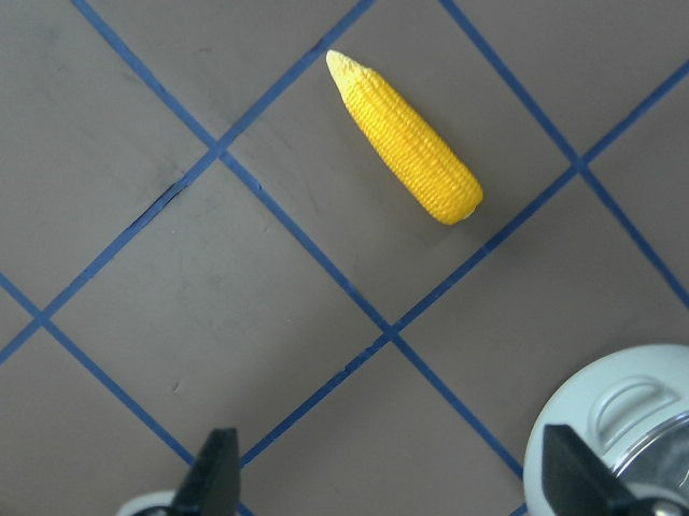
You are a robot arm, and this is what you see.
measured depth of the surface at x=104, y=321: 48.5 centimetres
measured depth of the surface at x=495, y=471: 51.5 centimetres
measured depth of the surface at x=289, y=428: 50.5 centimetres
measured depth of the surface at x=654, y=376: 38.8 centimetres
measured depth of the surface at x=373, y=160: 46.4 centimetres
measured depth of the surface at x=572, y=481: 12.5 centimetres
